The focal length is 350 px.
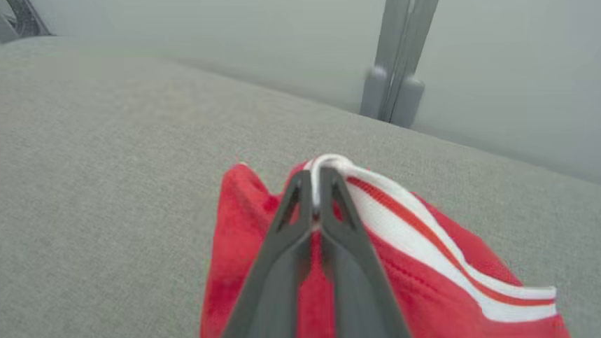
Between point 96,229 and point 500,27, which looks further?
point 500,27

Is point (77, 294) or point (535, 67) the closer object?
point (77, 294)

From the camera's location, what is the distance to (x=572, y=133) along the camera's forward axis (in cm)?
55.8

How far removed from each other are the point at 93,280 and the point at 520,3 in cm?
58.0

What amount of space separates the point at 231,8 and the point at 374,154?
471mm

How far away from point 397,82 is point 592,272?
1.433 ft

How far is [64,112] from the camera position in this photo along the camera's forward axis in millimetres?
372

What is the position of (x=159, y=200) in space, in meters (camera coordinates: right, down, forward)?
(-0.122, 0.027, 0.302)

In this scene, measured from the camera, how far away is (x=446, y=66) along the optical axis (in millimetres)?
564

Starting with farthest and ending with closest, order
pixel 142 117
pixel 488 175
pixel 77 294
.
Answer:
1. pixel 142 117
2. pixel 488 175
3. pixel 77 294

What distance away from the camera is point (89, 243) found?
279mm

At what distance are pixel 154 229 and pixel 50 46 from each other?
0.38 m

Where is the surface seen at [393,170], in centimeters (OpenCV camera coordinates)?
(8.9, 0.1, 33.0)

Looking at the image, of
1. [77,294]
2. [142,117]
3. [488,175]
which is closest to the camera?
[77,294]

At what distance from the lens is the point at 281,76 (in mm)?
731

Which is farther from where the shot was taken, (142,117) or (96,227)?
(142,117)

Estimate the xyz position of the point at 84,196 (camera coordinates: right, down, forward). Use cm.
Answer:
(-19.1, 2.5, 30.5)

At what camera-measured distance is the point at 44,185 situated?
1.023 ft

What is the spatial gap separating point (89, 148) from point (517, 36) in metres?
0.57

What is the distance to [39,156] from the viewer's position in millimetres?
333

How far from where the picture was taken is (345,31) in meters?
0.59

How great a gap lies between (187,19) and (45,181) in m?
0.52

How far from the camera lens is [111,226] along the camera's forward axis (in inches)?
11.31
